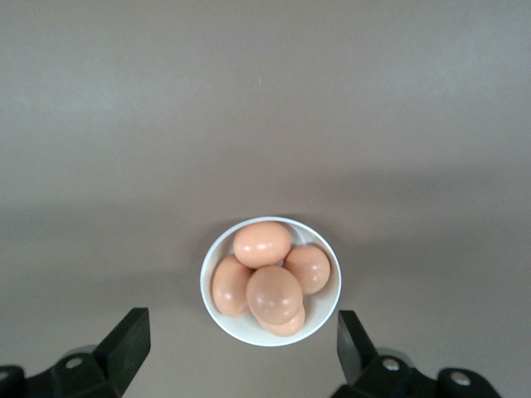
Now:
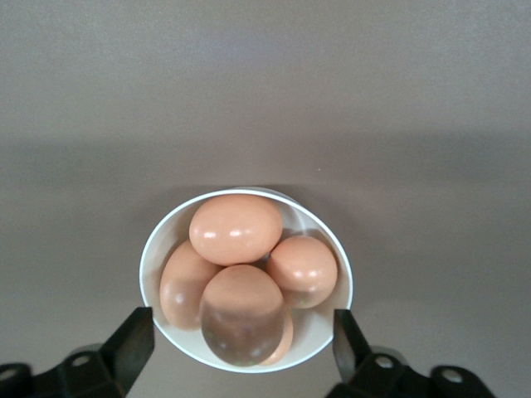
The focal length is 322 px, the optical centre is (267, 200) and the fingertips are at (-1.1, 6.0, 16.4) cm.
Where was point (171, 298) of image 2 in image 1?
[222, 295]
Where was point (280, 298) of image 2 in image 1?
[296, 283]
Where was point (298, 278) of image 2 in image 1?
[305, 271]
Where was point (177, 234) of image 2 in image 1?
[220, 253]
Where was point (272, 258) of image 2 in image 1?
[287, 261]
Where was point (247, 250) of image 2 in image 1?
[271, 257]
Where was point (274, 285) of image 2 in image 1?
[292, 277]
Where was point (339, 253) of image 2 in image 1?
[330, 254]
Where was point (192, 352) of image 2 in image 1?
[237, 335]
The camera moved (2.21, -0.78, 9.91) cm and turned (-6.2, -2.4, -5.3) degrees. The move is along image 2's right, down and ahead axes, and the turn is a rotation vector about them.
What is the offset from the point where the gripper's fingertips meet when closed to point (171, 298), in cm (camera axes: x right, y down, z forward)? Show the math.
Match in image 1: (222, 295)
Lens distortion: small
With the camera's turn undone = (222, 295) rotated by (6.2, 2.4, 5.3) degrees = (230, 254)
Shift in x = 230 - 171 = 59 px
Pixels from centre = 230 - 267 = -37 px
Depth = (focal length * move right - pixels from centre * move ahead) / shift = (322 * 2.21 - (-37) * 9.91) / 59 = (711.62 - (-366.67)) / 59 = 1078.29 / 59 = 18.3 cm
Right of the camera = (x - centre x) * depth / focal length = (171 - 267) * 18.3 / 322 = -5.5 cm
Down from the camera = (y - centre y) * depth / focal length = (298 - 200) * 18.3 / 322 = 5.6 cm
From the fingertips = (right, down, depth) - fingertips = (-5.5, 5.6, 18.3) - (-1.1, 6.0, 16.4) = (-4.4, -0.4, 1.9) cm
Is that point where the fingertips would close? no
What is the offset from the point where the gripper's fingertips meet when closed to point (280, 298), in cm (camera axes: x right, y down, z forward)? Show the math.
Match in image 1: (296, 283)
Lens distortion: small
With the camera's turn undone = (296, 283) rotated by (6.2, 2.4, 5.3) degrees = (303, 250)
Shift in y = 250 - 298 = -48 px
Pixels from centre = 250 - 200 = 50 px
Depth = (focal length * move down - pixels from centre * move ahead) / shift = (322 * (-0.78) - 50 * 9.91) / (-48) = (-251.16 - 495.5) / (-48) = -746.66 / (-48) = 15.6 cm
Right of the camera = (x - centre x) * depth / focal length = (280 - 267) * 15.6 / 322 = 0.6 cm
Down from the camera = (y - centre y) * depth / focal length = (298 - 200) * 15.6 / 322 = 4.7 cm
From the fingertips = (right, down, depth) - fingertips = (0.6, 4.7, 15.6) - (-1.1, 6.0, 16.4) = (1.7, -1.3, -0.8) cm
Is that point where the fingertips would close? maybe
